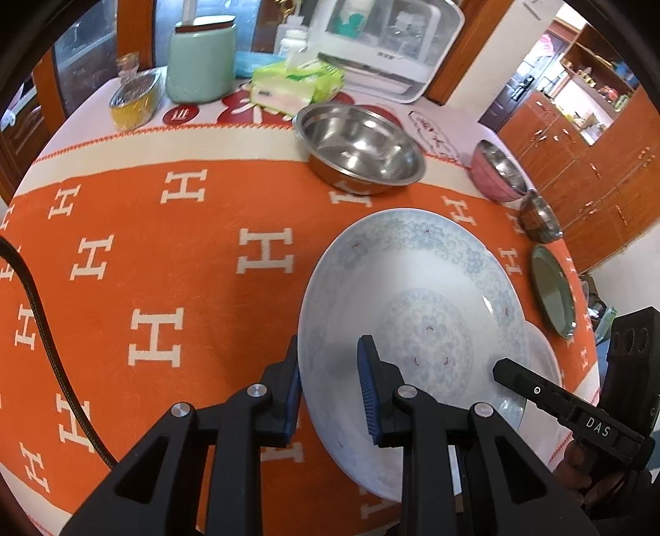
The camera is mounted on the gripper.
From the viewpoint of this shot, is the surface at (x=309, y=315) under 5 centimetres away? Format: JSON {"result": false}
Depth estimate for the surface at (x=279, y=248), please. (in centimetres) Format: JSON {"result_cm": 21.4}
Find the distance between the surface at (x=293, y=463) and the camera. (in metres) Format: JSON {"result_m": 0.147}
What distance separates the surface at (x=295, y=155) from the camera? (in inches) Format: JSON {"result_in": 10.6}
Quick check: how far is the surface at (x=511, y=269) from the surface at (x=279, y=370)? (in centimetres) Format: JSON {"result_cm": 36.3}
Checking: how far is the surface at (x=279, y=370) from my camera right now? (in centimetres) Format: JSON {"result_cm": 9.1}
